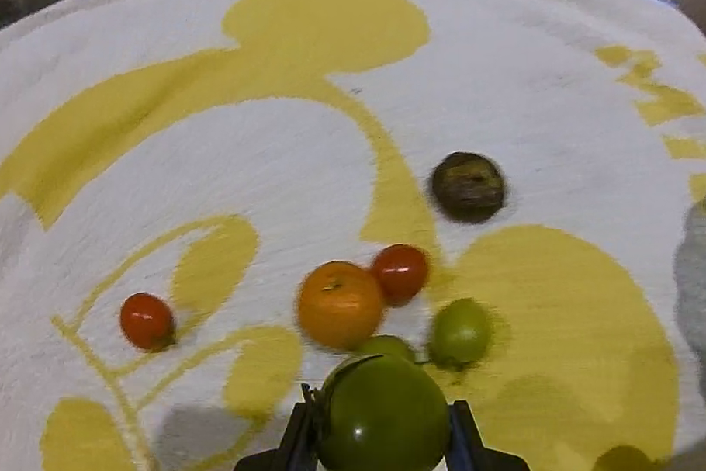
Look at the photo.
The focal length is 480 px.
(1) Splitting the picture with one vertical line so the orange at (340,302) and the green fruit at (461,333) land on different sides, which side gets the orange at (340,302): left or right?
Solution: Left.
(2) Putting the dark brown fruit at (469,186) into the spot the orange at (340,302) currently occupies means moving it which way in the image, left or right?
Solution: Left.
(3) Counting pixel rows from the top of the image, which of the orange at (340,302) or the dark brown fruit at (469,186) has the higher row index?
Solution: The orange.
